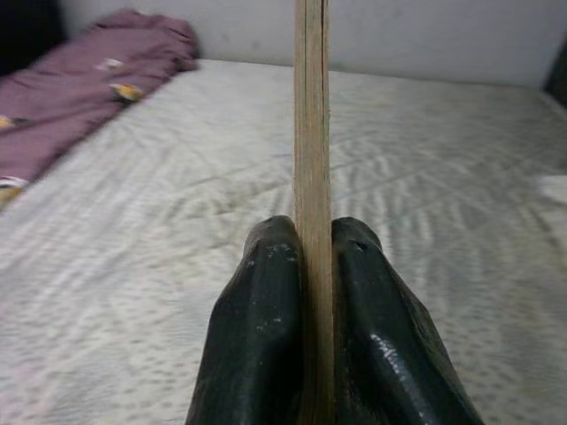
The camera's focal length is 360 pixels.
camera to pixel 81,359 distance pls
approx. 16.9 in

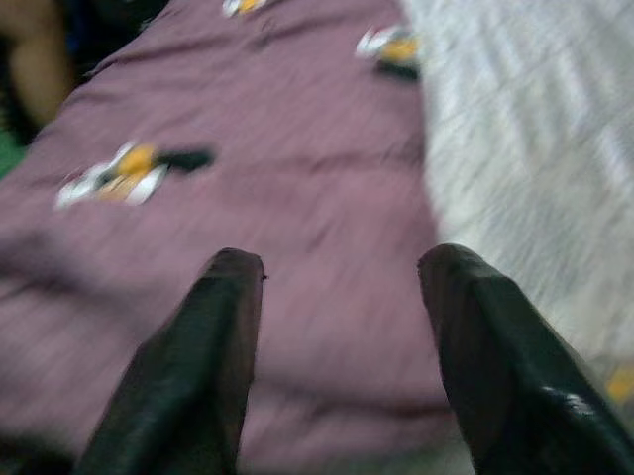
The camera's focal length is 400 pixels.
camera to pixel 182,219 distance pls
approx. 10.4 in

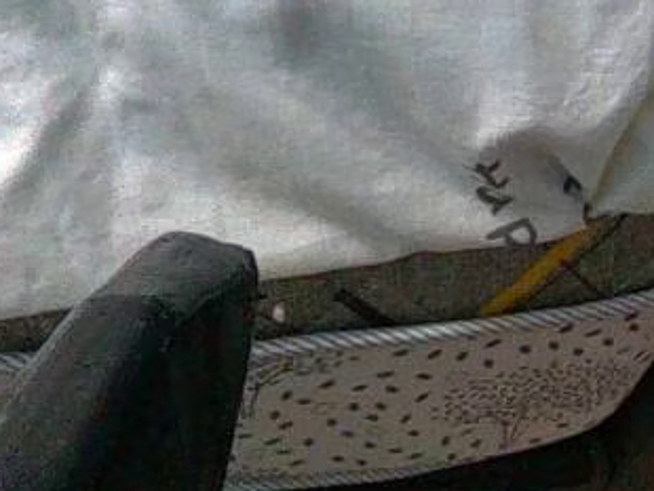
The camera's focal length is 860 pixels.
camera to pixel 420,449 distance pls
approx. 18.4 in

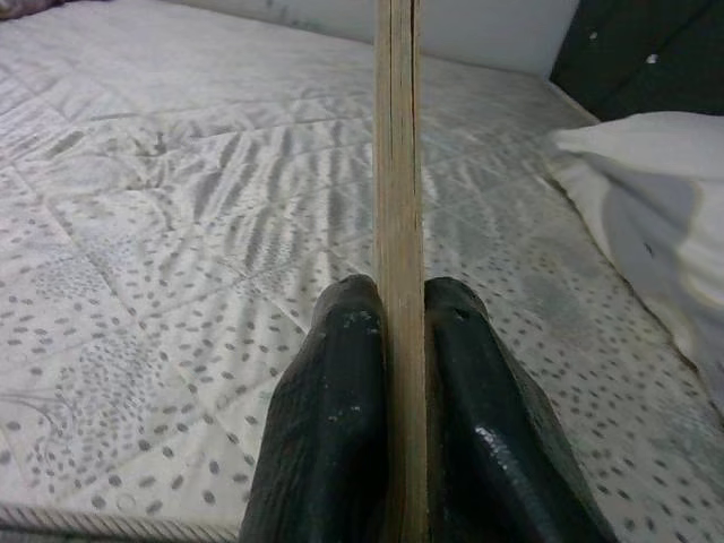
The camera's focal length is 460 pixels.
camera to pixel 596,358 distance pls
approx. 16.5 in

